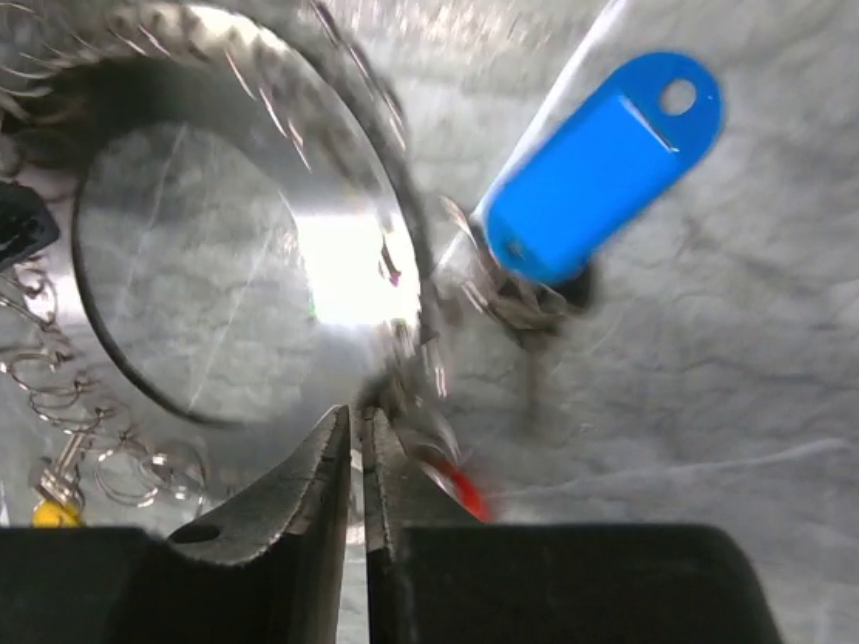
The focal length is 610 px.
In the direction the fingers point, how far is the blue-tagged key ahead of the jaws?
1.7 cm
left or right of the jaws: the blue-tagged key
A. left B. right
B
